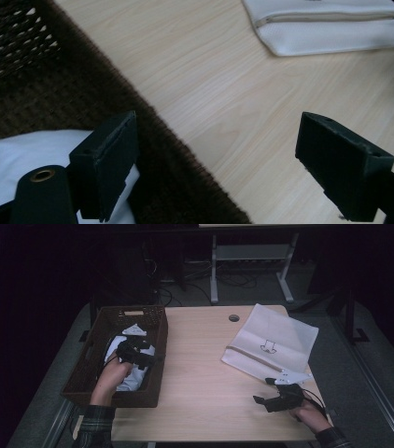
Q: In terms of distance to the camera, which is greater: the cloth at column 35, row 154 or point column 233, row 151?
A: Point column 233, row 151, by depth.
Q: Judge whether the table at column 226, row 90 lies more than 21 in away from the camera. Return a boolean.
A: false
Q: How far into the scene is point column 29, row 2, counting from the camera?
A: Approximately 8.9 in.
